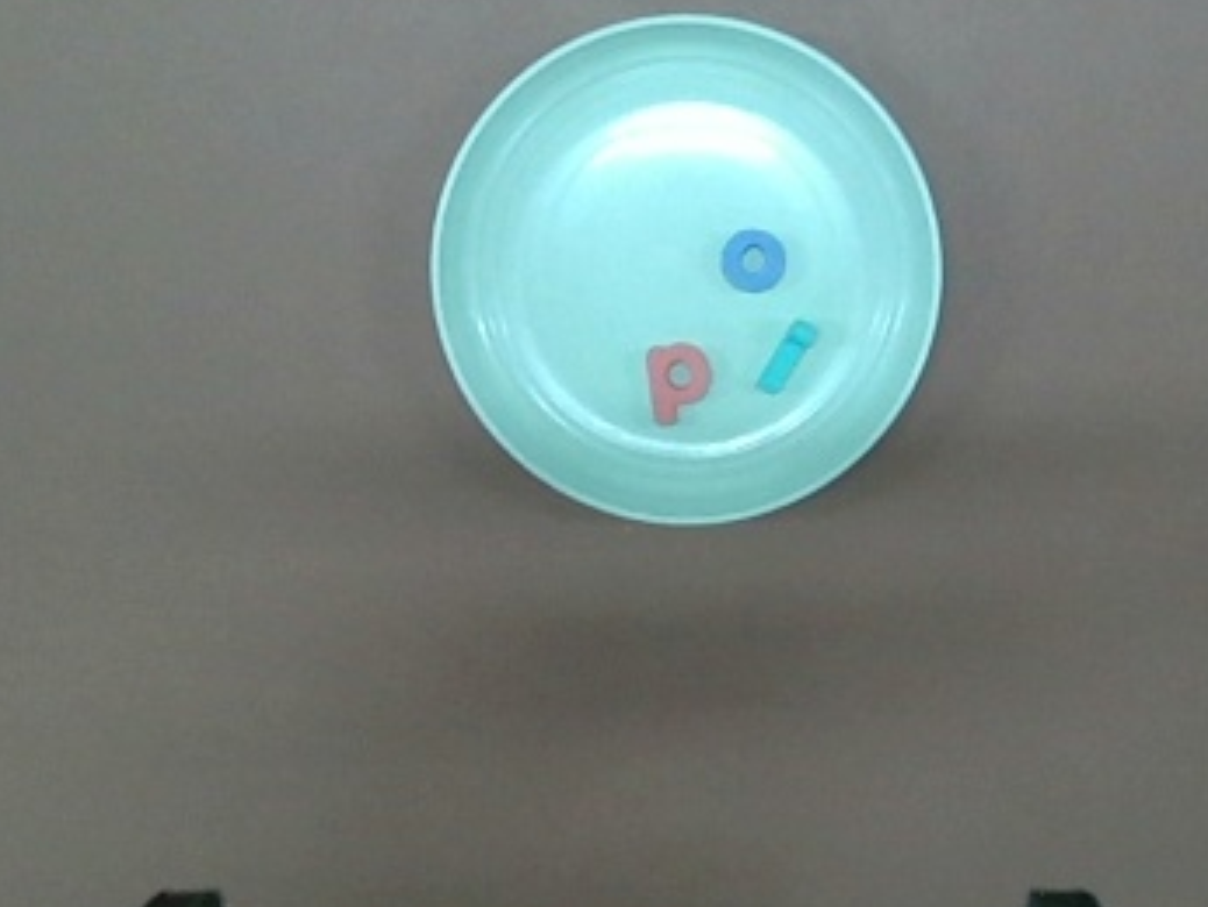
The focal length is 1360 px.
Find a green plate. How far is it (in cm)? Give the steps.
Location: (686, 228)
Edge pixels: (434, 270), (940, 270)
Size in the image = 940 - 434 = 506 px
Actual size ≈ 19.6 cm
Depth = focal length * actual size / size in the image = 1360 * 19.6 / 506 = 52.7 cm
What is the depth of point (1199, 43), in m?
0.531
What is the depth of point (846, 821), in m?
0.587
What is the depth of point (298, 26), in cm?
53.1
